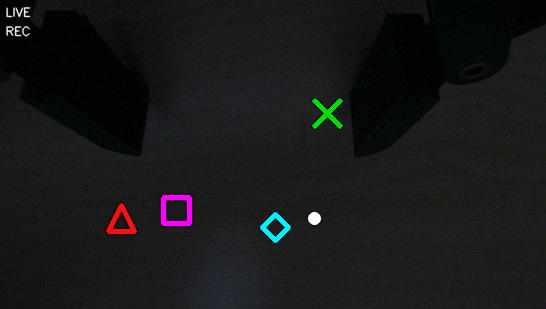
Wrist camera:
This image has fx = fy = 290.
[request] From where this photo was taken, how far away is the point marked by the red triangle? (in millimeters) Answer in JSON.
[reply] {"value_mm": 131}
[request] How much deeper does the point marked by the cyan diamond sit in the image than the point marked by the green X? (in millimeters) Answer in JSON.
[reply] {"value_mm": 28}
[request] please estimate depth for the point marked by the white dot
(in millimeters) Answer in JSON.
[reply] {"value_mm": 130}
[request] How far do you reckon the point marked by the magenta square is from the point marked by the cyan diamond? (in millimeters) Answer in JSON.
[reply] {"value_mm": 46}
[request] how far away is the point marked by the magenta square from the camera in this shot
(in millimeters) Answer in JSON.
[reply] {"value_mm": 128}
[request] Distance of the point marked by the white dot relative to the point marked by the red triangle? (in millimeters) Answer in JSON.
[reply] {"value_mm": 89}
